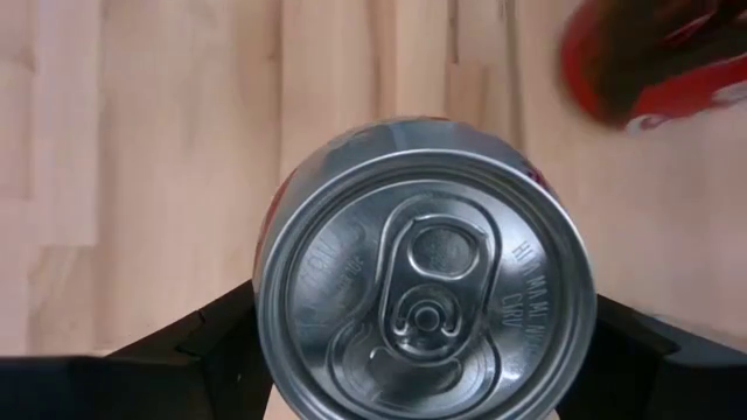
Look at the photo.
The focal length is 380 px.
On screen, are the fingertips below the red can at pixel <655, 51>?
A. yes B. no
A

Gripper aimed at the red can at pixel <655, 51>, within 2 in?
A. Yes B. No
B

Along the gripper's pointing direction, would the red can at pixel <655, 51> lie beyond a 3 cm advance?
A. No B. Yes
B

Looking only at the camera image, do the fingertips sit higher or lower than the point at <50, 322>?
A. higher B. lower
A

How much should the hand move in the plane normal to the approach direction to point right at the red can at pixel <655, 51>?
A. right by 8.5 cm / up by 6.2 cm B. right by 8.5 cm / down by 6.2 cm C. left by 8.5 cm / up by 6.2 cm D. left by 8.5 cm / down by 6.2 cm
A

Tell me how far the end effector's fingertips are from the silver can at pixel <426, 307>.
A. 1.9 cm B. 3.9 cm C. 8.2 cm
B

